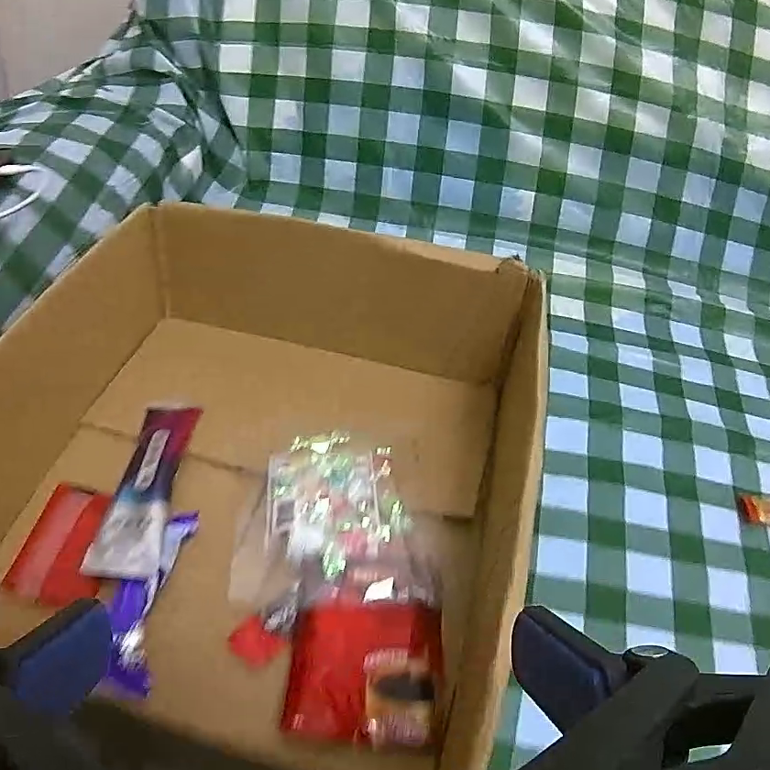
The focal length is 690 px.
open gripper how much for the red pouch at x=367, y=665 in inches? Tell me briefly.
Around 3in across.

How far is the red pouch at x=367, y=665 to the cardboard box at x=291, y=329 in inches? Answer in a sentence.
The distance is about 11in.

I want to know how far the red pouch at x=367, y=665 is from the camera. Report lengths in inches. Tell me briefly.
About 13in from the camera.

